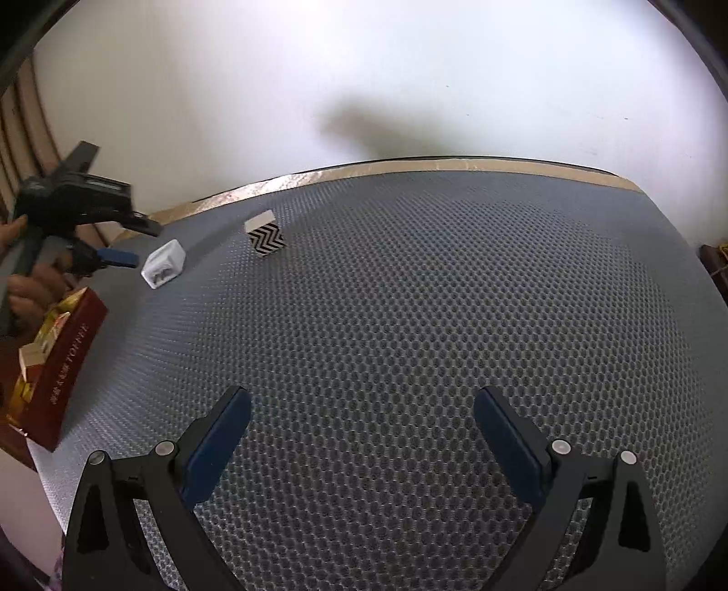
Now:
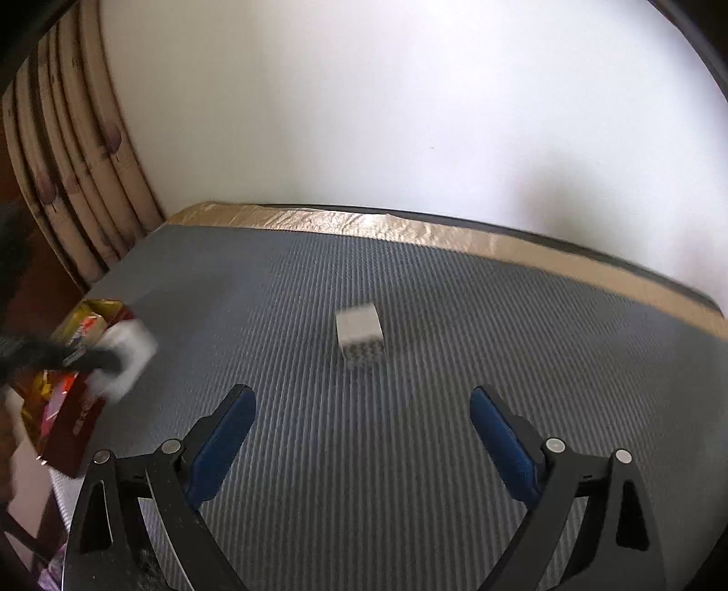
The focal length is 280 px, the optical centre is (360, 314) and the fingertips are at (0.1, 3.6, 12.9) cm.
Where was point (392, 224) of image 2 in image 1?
[292, 179]
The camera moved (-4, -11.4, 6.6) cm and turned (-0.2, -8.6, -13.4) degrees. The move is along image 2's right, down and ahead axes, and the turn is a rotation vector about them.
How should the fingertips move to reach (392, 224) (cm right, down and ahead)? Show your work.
Match in image 1: (292, 179)
Lens distortion: too large to triangulate
Depth by eye ≈ 28.8 cm
Right of the camera ≈ 3.4 cm
Down from the camera ≈ -9.7 cm
Offset = (right, down, depth) - fingertips = (3.4, -9.7, 28.8) - (0.1, 3.6, 12.9) = (3.3, -13.3, 15.9) cm
Between the fingers? no
